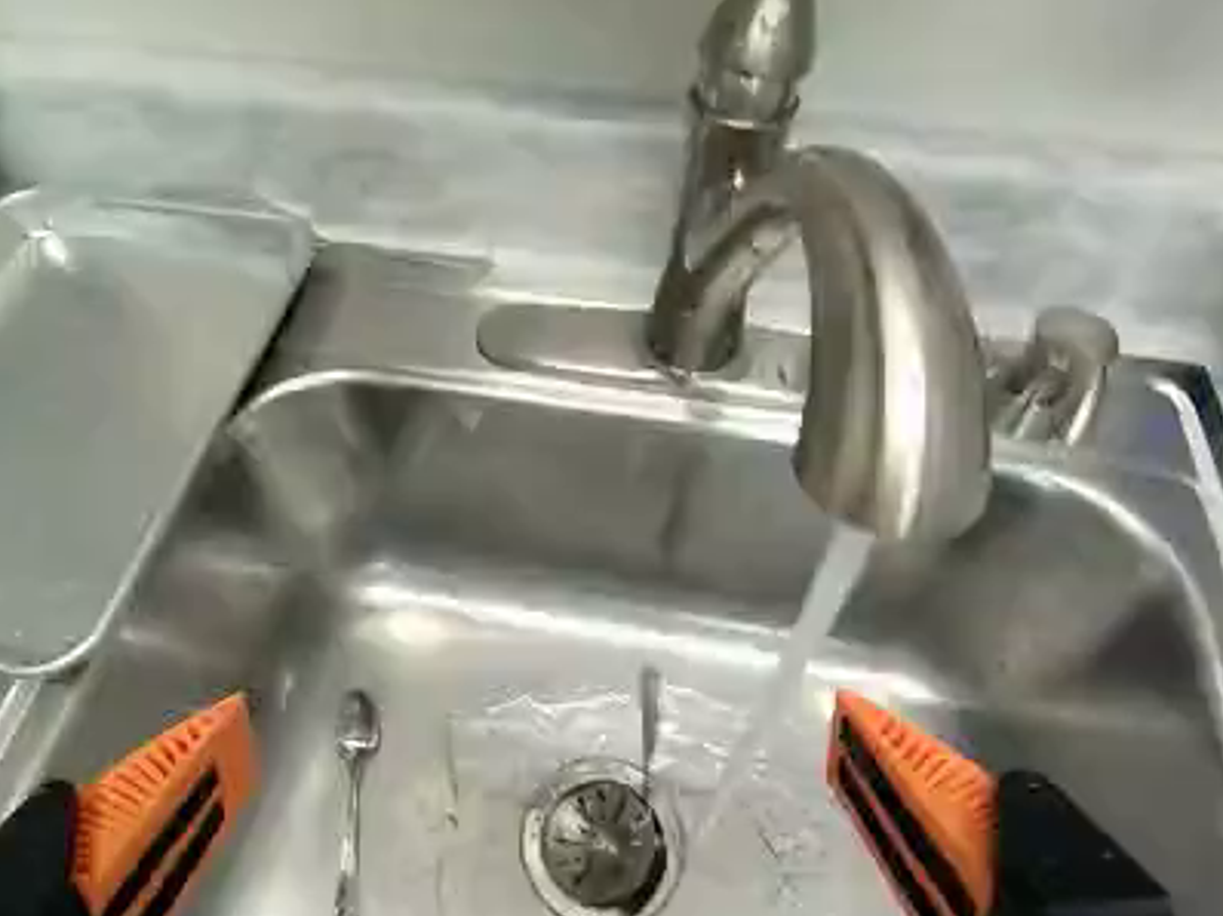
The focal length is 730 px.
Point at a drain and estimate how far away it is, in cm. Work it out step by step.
Location: (600, 843)
Endpoints: (523, 843), (674, 843)
Span in pixels = 674 - 523 = 151 px
Actual span ≈ 10.6 cm
Distance = focal length * actual span / span in pixels = 730 * 10.6 / 151 = 51.2 cm
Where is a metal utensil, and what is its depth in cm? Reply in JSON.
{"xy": [361, 736], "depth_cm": 53.6}
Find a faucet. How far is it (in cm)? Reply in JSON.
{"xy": [892, 453], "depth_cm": 19.0}
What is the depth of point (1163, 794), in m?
0.369
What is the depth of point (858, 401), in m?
0.193
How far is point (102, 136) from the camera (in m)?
0.481
